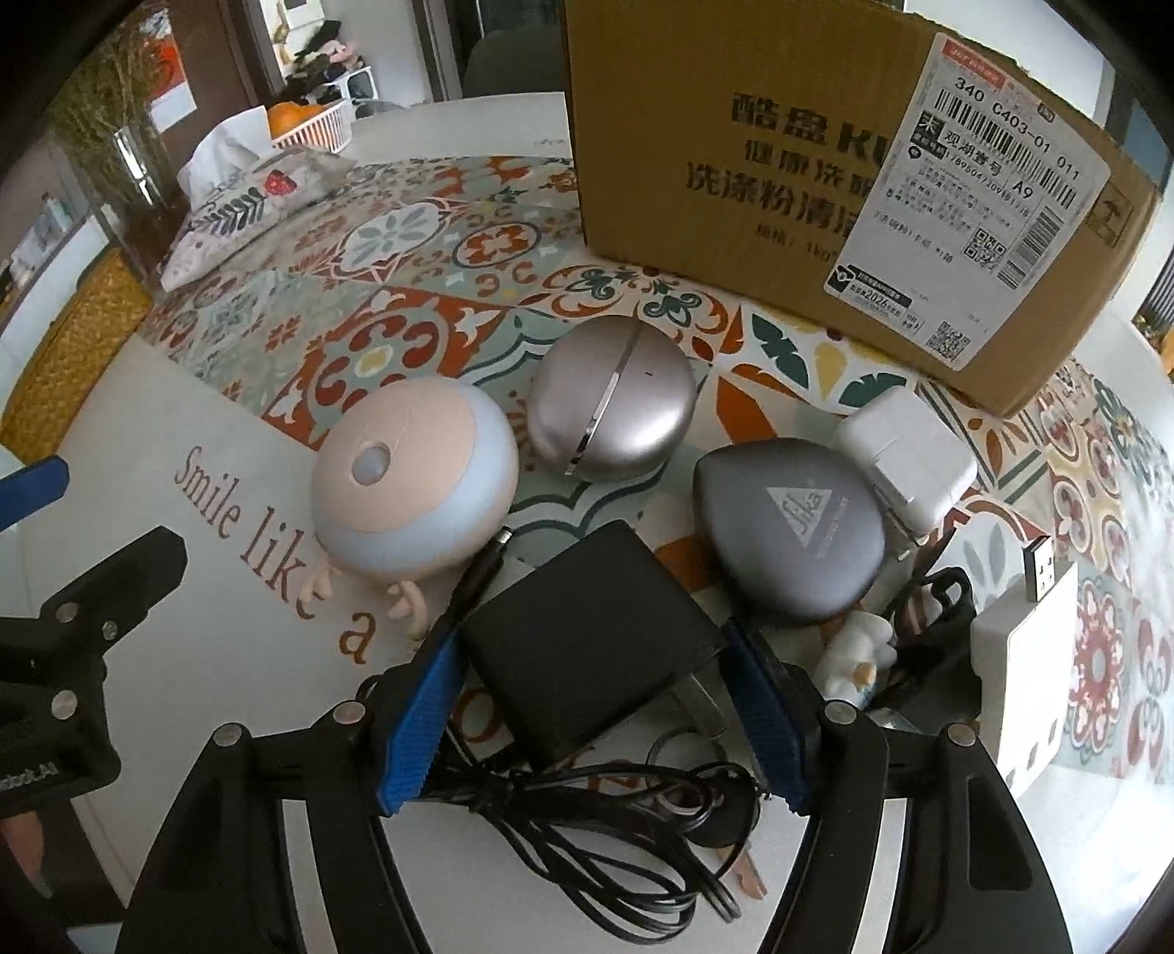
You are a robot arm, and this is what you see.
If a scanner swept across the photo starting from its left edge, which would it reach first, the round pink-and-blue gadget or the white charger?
the round pink-and-blue gadget
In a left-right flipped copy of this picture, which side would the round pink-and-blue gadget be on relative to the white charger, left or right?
right
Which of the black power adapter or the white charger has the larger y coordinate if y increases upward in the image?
the white charger
